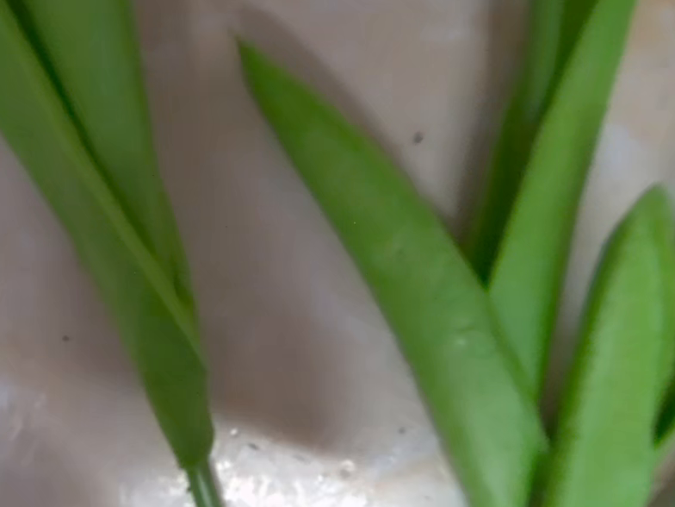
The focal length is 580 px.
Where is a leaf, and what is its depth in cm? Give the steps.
Pixel: (412, 266)
Edge pixels: (380, 310), (469, 267)
Size in pixels = √((469 - 380)² + (310 - 267)²) = 99 px
Physical size ≈ 1.7 cm
Distance from the camera = focal length × physical size / size in pixels = 580 × 1.7 / 99 = 10.0 cm
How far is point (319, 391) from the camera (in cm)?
11.5
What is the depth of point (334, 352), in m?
0.113
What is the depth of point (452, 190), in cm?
10.7
